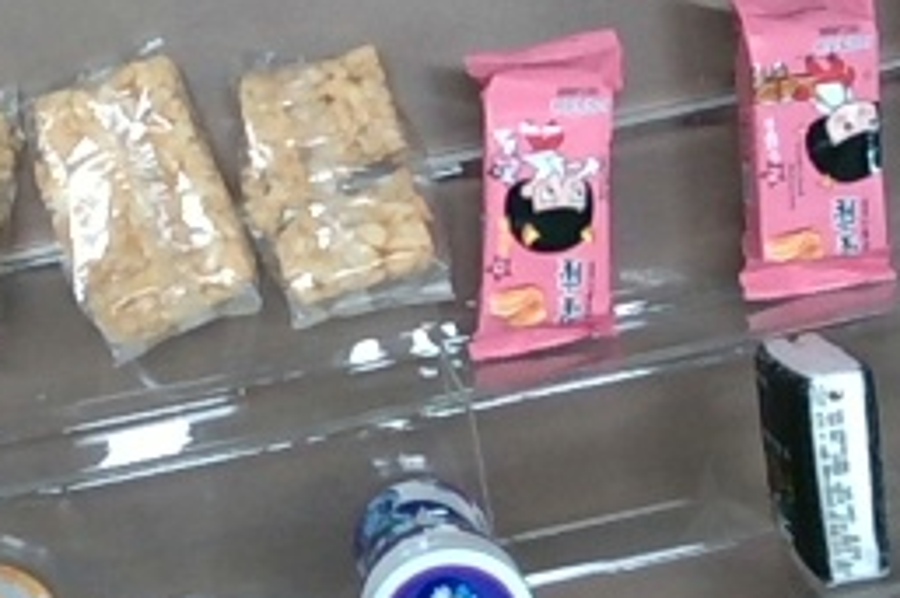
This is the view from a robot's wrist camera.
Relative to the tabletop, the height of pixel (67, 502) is 0.0 cm.
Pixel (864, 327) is 5.0 cm above the tabletop.
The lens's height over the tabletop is 57.4 cm.
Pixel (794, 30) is 6.6 cm above the tabletop.
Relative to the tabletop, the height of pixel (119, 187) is 3.4 cm.
